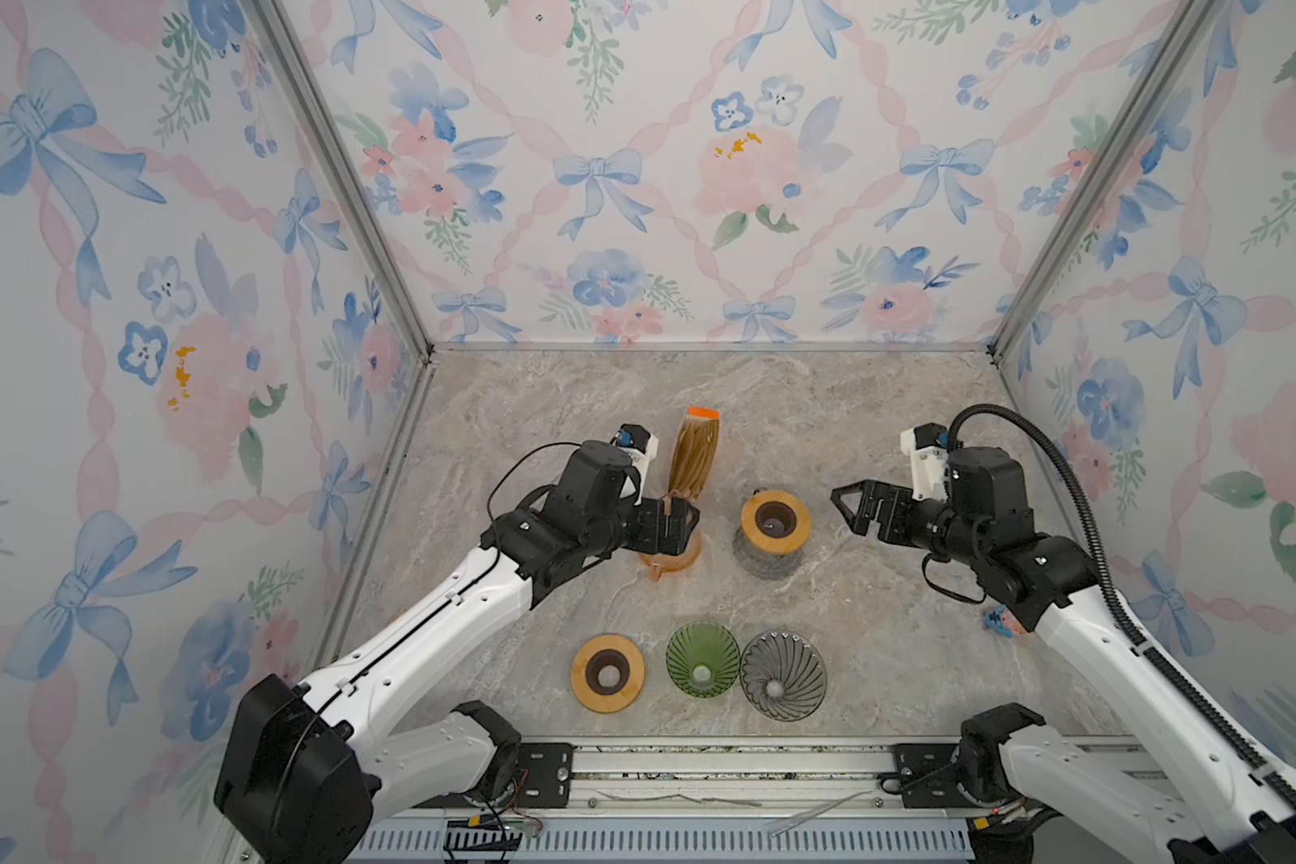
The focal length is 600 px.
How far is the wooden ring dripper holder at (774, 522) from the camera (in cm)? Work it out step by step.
Physical size: about 9.8 cm
Endpoints: (750, 498), (799, 547)
Apparent size = sqrt((799 - 750)^2 + (547 - 498)^2) = 69 px
Distance = focal length * physical size / apparent size = 600 * 9.8 / 69 = 85.2 cm
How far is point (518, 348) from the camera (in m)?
1.265
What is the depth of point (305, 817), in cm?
38.8
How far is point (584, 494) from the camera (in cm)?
59.7
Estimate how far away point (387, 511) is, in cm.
102.3
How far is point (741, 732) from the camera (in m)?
0.796
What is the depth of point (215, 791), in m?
0.427
